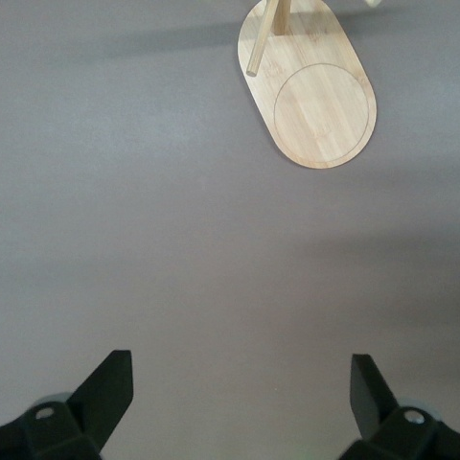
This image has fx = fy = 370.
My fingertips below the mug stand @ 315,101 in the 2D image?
yes

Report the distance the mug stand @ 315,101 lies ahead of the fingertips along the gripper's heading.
~12.6 inches

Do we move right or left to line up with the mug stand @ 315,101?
right

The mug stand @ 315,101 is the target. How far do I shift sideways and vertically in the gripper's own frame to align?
right by 2.9 inches, up by 8.0 inches

